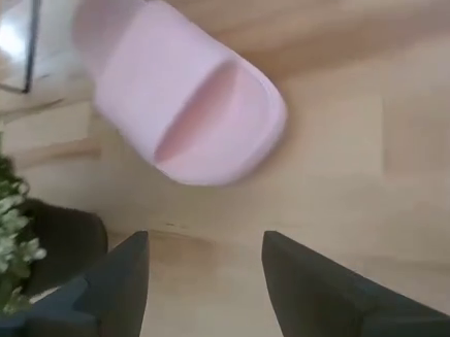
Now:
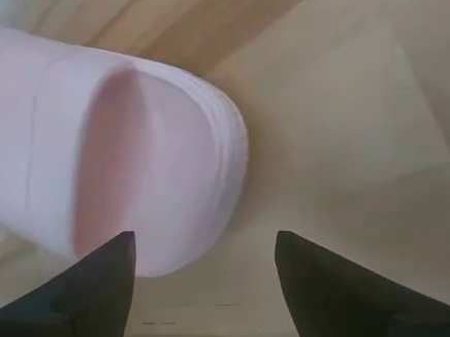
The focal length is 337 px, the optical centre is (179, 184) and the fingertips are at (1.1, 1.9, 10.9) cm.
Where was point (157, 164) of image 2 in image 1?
[227, 121]
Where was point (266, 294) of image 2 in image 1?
[255, 222]
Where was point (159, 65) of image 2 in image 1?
[252, 66]
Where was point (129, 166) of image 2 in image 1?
[210, 117]
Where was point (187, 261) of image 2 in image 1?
[213, 183]
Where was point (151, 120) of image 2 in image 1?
[235, 95]
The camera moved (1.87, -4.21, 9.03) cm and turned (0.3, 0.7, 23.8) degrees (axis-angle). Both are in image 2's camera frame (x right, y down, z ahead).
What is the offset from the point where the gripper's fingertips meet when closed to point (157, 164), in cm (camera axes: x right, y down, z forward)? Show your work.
Same point in image 1: (227, 121)
Lens distortion: small
Without the rotation = (227, 121) rotated by (-0.3, -0.7, -23.8) degrees = (194, 110)
Disparity in y = 110 - 164 = -54 px
Pixels from centre = 110 - 184 = -74 px
Depth = (focal length * move down - pixels from centre * move ahead) / disparity = (337 * (-4.21) - (-74) * 9.03) / (-54) = (-1418.77 - (-668.22)) / (-54) = -750.55 / (-54) = 13.9 cm
Right of the camera = (x - centre x) * depth / focal length = (157 - 179) * 13.9 / 337 = -0.9 cm
Down from the camera = (y - centre y) * depth / focal length = (164 - 184) * 13.9 / 337 = -0.8 cm
From the fingertips = (right, down, depth) - fingertips = (-0.9, -0.8, 13.9) - (1.1, 1.9, 10.9) = (-2.0, -2.7, 3.0) cm
Would closing now pinch that exact spot? no
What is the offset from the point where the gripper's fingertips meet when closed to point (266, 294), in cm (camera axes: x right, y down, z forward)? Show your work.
Same point in image 1: (255, 222)
Lens distortion: small
Without the rotation = (255, 222) rotated by (-0.3, -0.7, -23.8) degrees = (260, 191)
Disparity in y = 191 - 294 = -103 px
Pixels from centre = 191 - 184 = 7 px
Depth = (focal length * move down - pixels from centre * move ahead) / disparity = (337 * (-4.21) - 7 * 9.03) / (-103) = (-1418.77 - 63.21) / (-103) = -1481.98 / (-103) = 14.4 cm
Right of the camera = (x - centre x) * depth / focal length = (266 - 179) * 14.4 / 337 = 3.7 cm
Down from the camera = (y - centre y) * depth / focal length = (294 - 184) * 14.4 / 337 = 4.7 cm
From the fingertips = (right, down, depth) - fingertips = (3.7, 4.7, 14.4) - (1.1, 1.9, 10.9) = (2.6, 2.8, 3.5) cm
Would closing now pinch that exact spot? no
